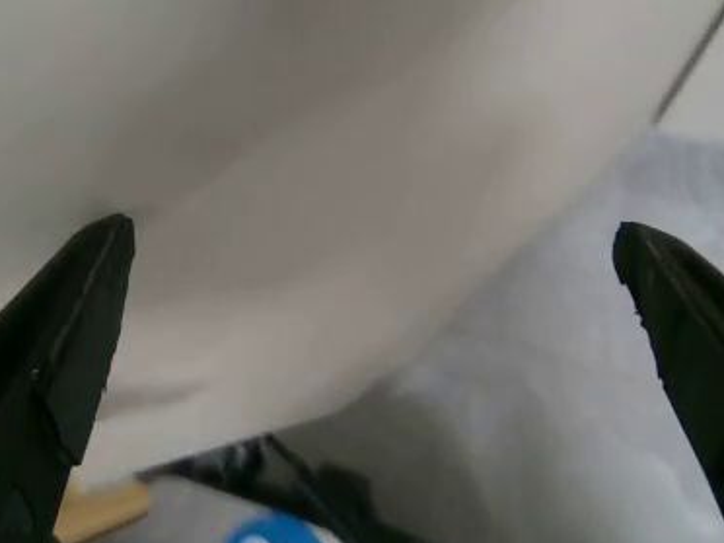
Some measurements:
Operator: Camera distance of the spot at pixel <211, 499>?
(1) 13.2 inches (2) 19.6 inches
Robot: (2)
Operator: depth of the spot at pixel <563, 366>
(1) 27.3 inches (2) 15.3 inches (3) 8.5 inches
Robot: (1)
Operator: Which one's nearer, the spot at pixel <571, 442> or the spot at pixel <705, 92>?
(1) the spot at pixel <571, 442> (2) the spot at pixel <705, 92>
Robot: (2)
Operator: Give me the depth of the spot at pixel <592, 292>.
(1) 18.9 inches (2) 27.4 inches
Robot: (2)
